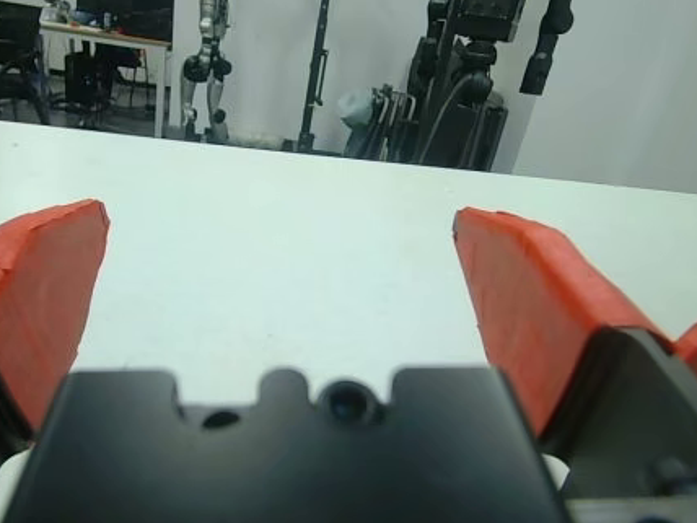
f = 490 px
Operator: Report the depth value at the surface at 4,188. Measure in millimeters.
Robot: Estimated at 374 mm.
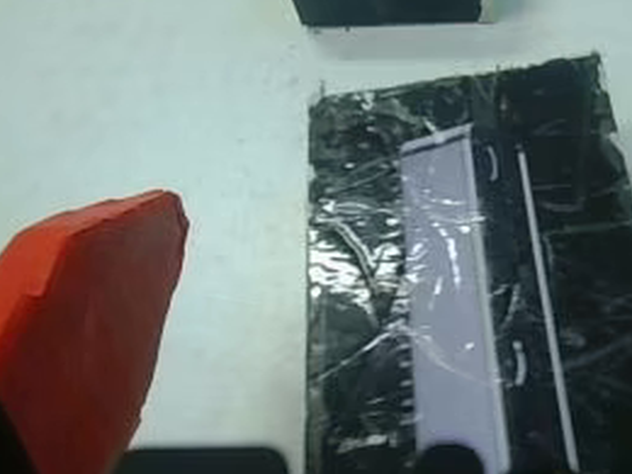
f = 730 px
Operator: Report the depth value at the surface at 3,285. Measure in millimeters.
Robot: Estimated at 91 mm.
